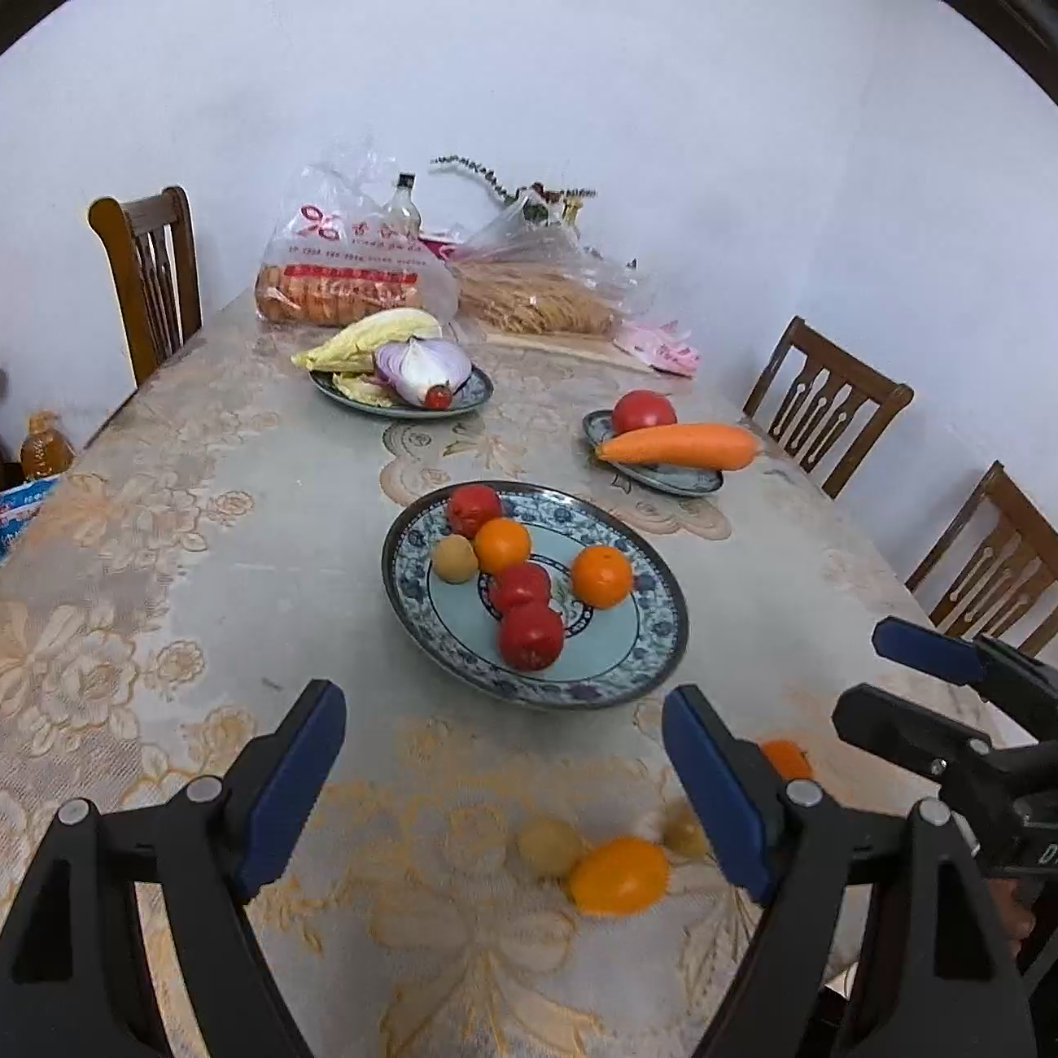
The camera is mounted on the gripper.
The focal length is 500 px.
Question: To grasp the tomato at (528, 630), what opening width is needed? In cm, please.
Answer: about 3.0 centimetres

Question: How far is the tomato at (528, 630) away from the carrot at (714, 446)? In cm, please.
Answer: about 29.8 centimetres

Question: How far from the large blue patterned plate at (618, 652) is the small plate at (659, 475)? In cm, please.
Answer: about 23.3 centimetres

